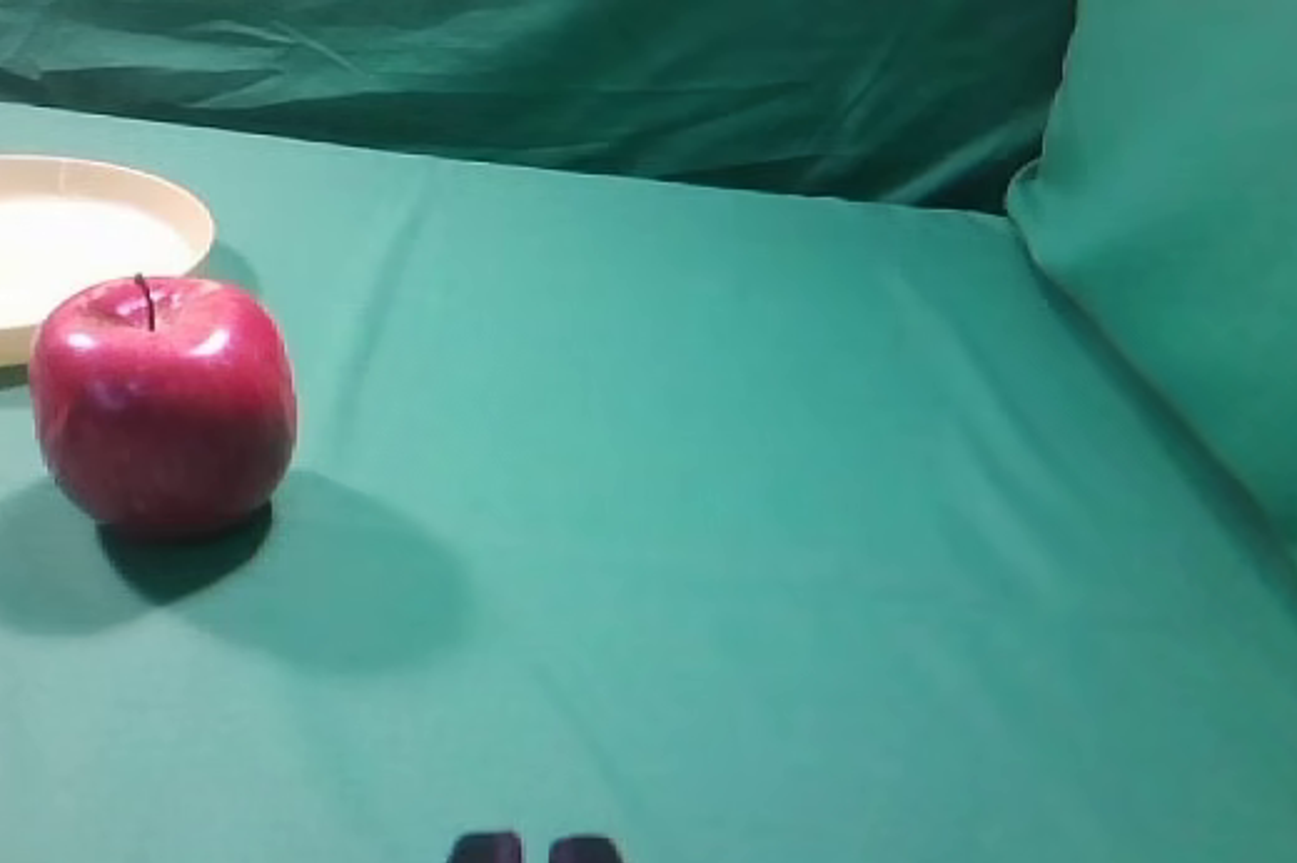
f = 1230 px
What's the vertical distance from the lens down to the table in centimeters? ~23.2 cm.
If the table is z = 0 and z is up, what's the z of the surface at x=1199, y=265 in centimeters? ~5.5 cm.
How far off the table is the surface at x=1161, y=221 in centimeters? ~5.8 cm.
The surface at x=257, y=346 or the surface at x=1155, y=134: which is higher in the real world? The surface at x=1155, y=134.
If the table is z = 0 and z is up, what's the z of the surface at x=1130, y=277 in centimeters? ~3.1 cm.
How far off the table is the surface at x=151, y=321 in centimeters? ~6.8 cm.
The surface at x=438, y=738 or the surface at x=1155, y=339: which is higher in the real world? The surface at x=1155, y=339.
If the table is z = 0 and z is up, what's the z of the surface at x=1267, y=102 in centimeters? ~11.4 cm.
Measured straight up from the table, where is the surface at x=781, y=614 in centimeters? ~0.0 cm.
